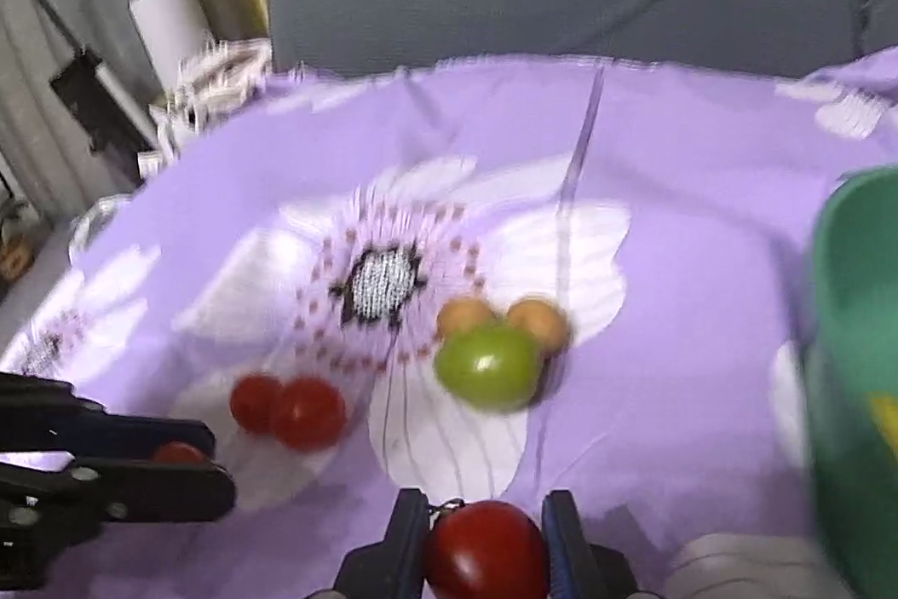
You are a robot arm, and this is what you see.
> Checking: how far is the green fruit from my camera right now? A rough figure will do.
approximately 8 inches
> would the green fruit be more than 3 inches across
no
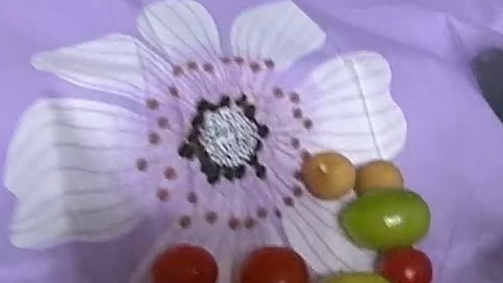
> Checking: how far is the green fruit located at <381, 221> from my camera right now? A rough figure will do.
approximately 10 inches
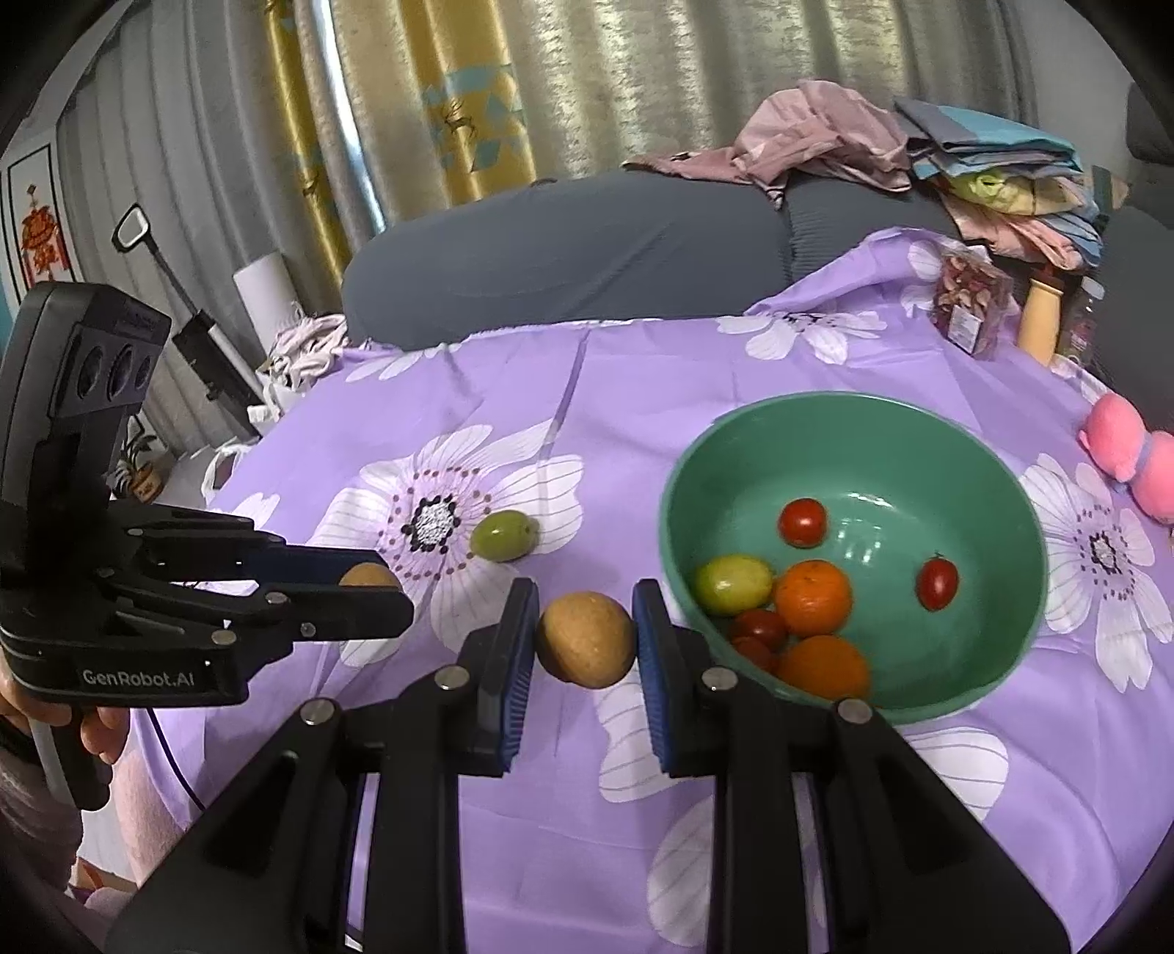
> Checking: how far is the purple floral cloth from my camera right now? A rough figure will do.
approximately 6 inches
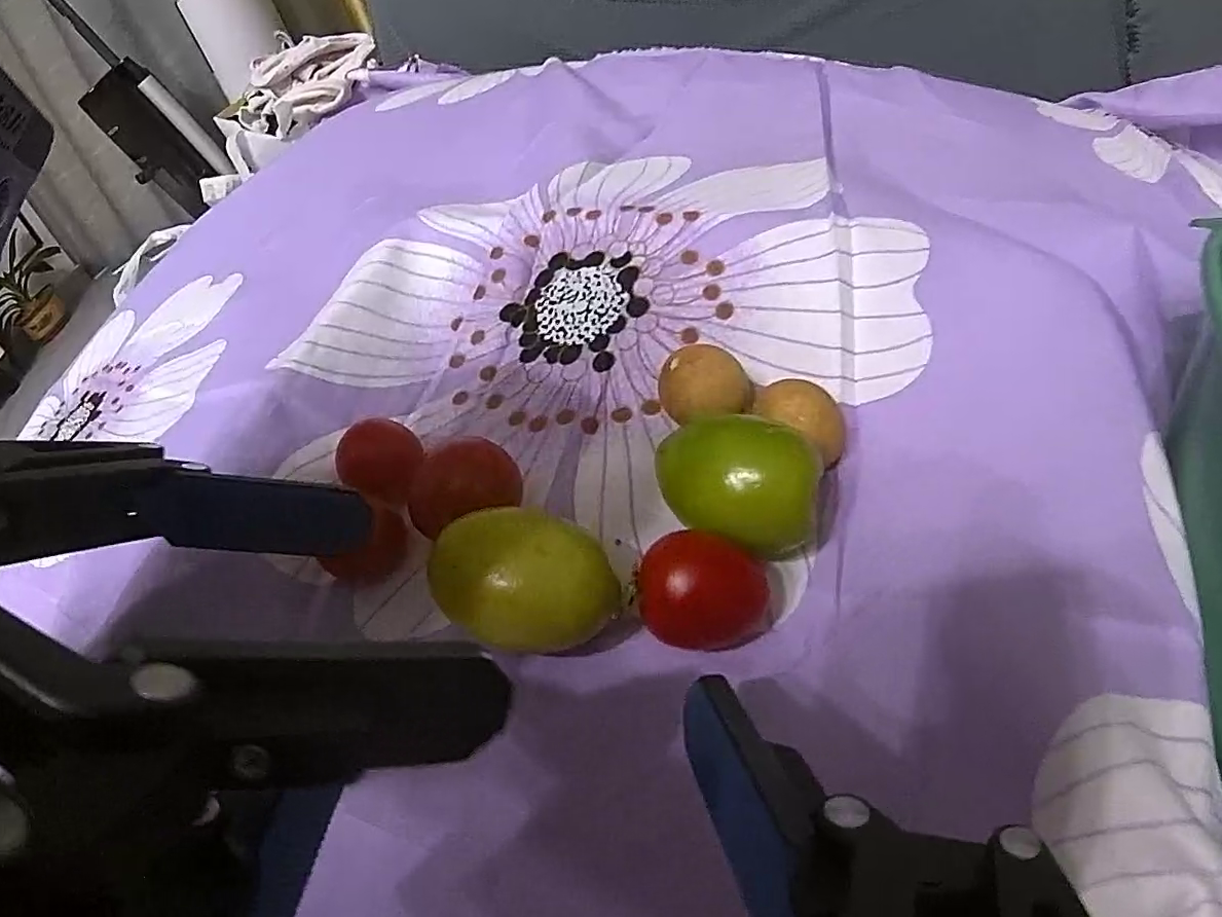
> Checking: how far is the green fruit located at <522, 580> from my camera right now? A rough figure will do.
approximately 5 inches
